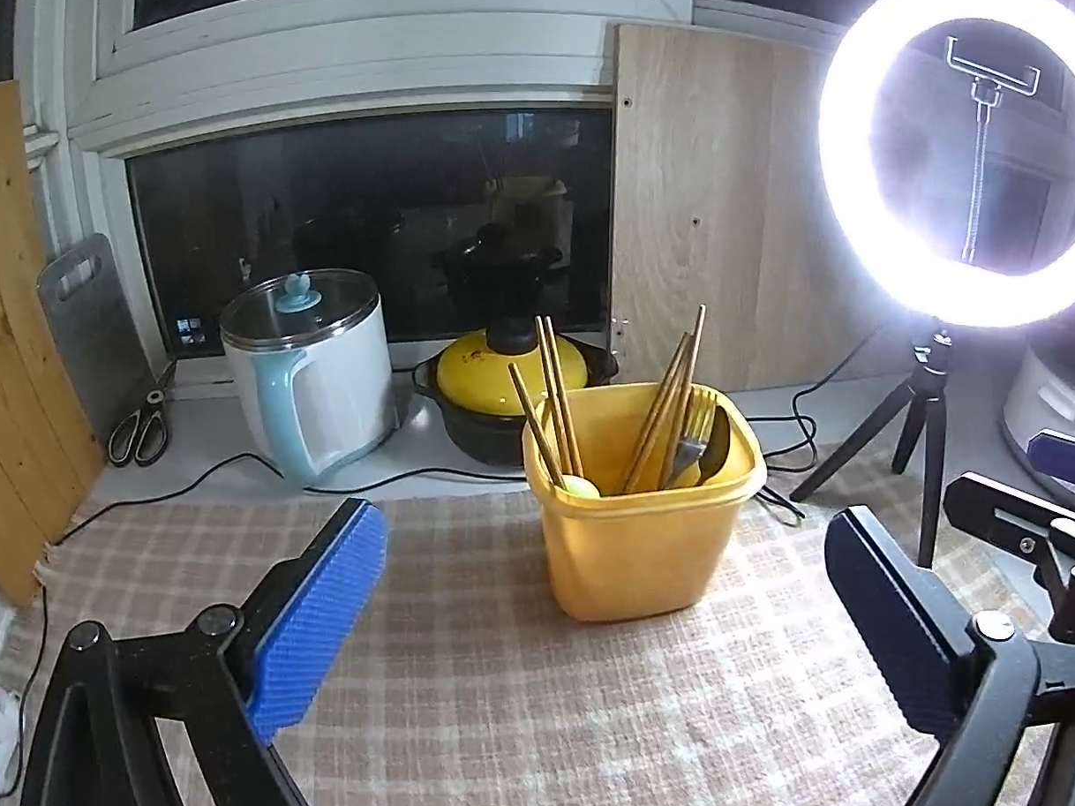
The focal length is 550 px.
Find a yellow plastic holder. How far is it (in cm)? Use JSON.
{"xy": [625, 555], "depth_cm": 31.2}
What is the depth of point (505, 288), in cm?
66.0
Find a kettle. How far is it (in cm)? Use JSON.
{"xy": [306, 341], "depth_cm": 40.9}
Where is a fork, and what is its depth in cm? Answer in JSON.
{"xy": [698, 416], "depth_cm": 38.8}
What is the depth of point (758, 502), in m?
0.478
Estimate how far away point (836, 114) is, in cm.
32.1
